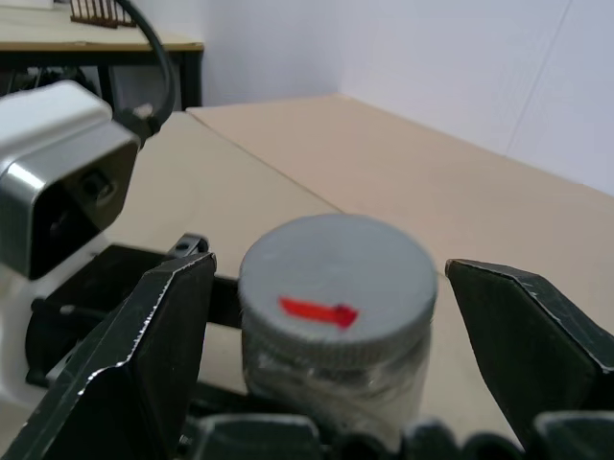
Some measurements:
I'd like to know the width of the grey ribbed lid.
Approx. 1.8 inches
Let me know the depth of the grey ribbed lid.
Approx. 3.7 inches
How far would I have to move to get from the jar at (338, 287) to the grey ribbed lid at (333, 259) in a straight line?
Approx. 0.4 inches
